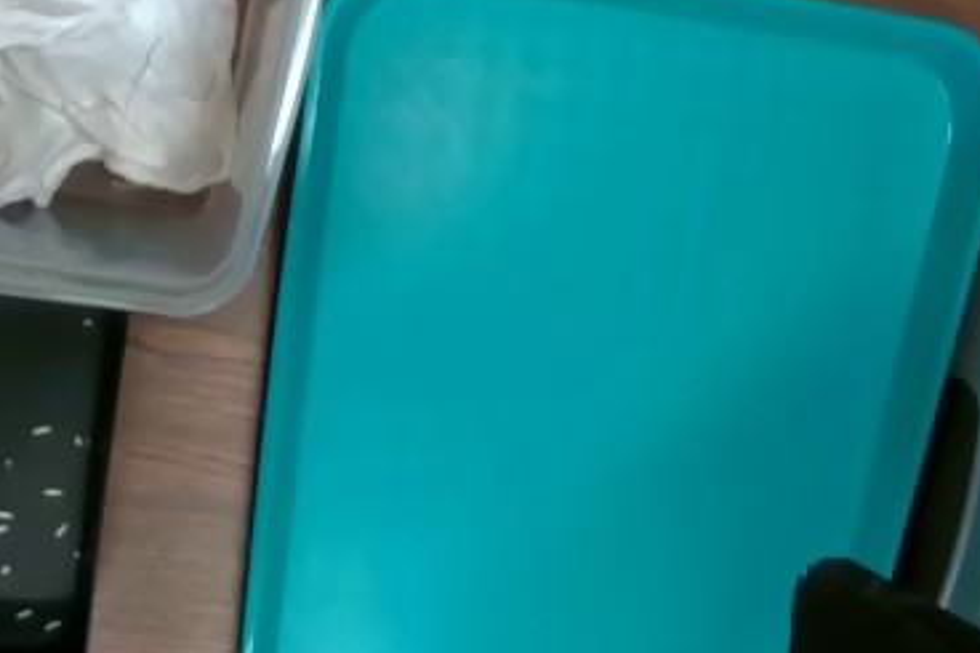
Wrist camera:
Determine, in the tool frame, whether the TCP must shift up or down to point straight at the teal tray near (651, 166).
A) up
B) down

B)

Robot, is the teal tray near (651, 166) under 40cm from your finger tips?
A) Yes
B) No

A)

